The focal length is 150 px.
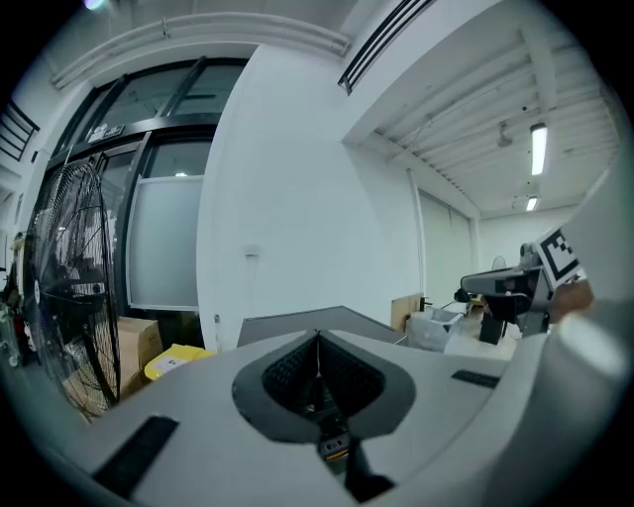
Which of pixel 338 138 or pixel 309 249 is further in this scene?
pixel 338 138

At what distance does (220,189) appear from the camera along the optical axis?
0.902 metres

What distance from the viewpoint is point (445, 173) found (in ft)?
6.444

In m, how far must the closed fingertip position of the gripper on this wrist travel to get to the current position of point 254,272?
0.962

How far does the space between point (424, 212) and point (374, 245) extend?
1.429 meters

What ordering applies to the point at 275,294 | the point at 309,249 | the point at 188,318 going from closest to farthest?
the point at 275,294
the point at 309,249
the point at 188,318

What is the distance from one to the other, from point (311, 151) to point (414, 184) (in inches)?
58.34

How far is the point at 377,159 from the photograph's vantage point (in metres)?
1.493

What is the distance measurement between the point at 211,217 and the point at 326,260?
2.928 ft

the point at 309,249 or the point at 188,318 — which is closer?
the point at 309,249

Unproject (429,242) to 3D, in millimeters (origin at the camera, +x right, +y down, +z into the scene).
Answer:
(1767, -208, 1986)

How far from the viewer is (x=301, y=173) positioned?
113.2 centimetres

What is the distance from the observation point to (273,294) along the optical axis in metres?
1.010

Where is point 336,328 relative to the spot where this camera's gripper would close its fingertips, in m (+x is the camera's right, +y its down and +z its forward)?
(0.080, 0.255, 0.482)

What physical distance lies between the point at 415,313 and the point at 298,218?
1638 mm

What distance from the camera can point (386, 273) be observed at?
141.5cm

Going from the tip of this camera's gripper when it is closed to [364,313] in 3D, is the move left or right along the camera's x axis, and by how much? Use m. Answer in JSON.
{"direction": "right", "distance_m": 0.438}

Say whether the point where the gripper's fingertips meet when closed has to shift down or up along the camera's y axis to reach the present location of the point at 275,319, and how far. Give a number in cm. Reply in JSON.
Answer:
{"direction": "down", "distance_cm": 27.5}

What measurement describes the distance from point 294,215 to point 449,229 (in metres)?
3.120

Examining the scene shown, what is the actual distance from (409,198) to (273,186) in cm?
165.9

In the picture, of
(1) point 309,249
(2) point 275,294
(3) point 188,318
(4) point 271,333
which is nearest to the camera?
(4) point 271,333

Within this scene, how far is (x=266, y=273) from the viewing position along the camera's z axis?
1.003 meters

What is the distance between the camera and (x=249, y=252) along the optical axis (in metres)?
0.966

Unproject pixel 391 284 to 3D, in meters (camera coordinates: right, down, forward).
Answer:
(0.792, 0.305, 1.439)

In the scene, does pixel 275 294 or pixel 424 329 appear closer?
pixel 275 294

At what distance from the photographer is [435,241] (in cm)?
208.1

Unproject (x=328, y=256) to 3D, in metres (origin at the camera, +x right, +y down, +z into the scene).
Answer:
(0.102, 0.012, 1.180)
